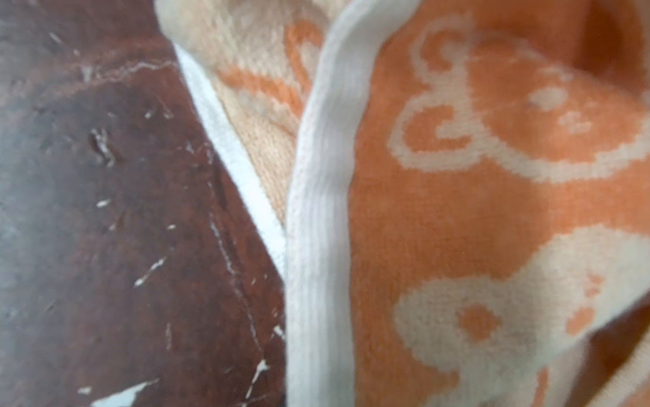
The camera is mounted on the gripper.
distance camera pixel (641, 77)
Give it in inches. About 3.2 in
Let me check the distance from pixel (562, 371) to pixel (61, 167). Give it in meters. About 0.154 m
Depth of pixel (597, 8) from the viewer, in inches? About 3.0 in
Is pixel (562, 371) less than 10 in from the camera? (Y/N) Y
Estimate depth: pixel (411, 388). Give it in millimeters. About 73 mm
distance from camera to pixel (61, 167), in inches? About 3.6 in
